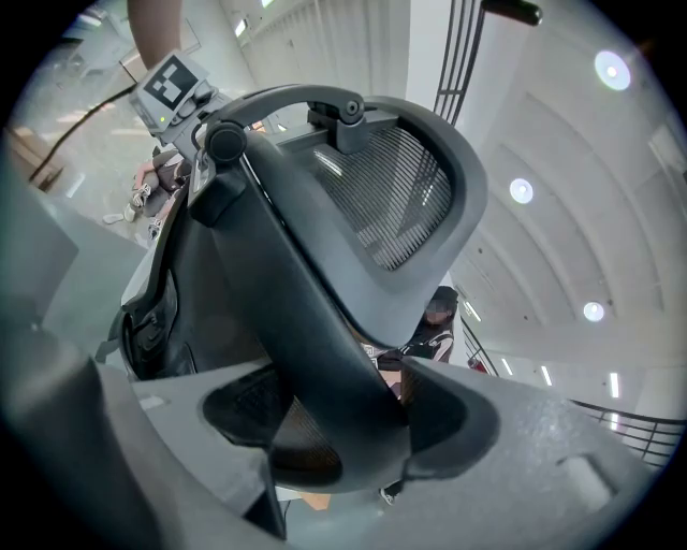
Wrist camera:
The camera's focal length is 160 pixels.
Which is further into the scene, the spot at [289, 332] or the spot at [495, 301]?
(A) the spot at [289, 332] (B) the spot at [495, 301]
B
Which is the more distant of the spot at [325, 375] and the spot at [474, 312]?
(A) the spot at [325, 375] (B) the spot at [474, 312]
B
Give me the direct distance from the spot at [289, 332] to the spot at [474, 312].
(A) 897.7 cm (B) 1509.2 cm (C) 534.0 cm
A
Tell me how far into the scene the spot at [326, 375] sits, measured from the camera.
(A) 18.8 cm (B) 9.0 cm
A
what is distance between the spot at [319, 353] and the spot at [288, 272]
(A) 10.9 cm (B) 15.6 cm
A
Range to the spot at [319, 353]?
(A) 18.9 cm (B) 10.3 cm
A
